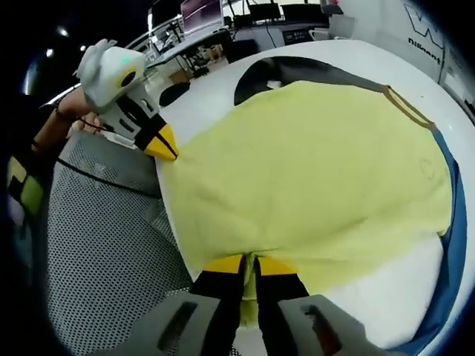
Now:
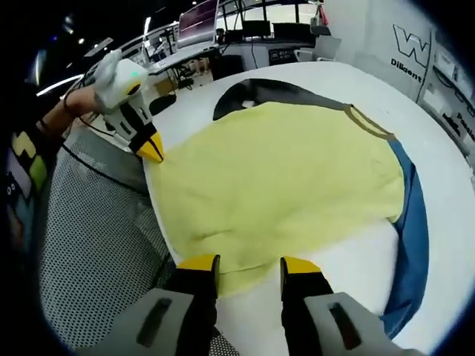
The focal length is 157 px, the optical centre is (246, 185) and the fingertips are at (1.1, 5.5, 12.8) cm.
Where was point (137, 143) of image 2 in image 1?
[143, 141]
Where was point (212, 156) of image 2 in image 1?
[237, 150]
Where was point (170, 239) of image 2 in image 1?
[187, 259]
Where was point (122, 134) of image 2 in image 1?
[124, 133]
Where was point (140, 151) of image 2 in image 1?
[147, 150]
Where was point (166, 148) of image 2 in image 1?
[181, 142]
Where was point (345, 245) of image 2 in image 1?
[393, 267]
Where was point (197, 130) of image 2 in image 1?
[216, 117]
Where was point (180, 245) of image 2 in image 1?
[200, 265]
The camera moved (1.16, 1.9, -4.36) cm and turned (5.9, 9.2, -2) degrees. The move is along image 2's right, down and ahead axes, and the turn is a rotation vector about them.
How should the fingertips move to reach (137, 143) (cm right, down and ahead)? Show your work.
Same point in image 1: (143, 141)
Lens distortion: too large to triangulate
Depth ≈ 19.7 cm
Right of the camera ≈ -17.2 cm
Down from the camera ≈ -6.6 cm
From the fingertips = (right, down, depth) - fingertips = (-17.2, -6.6, 19.7) - (1.1, 5.5, 12.8) = (-18.3, -12.1, 6.9) cm
If I closed now, would that point be between the fingertips? no
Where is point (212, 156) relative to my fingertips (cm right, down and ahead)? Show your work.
Same point in image 1: (237, 150)
Lens distortion: small
Corrected for the turn = (237, 150) rotated by (-5.9, -9.2, 2) degrees = (213, 165)
Parallax in y = 165 - 156 = 9 px, too small to triangulate
Depth ≈ 22.8 cm
Right of the camera ≈ -5.1 cm
Down from the camera ≈ -4.3 cm
From the fingertips = (right, down, depth) - fingertips = (-5.1, -4.3, 22.8) - (1.1, 5.5, 12.8) = (-6.2, -9.8, 10.0) cm
If I closed now, would that point be between the fingertips? no
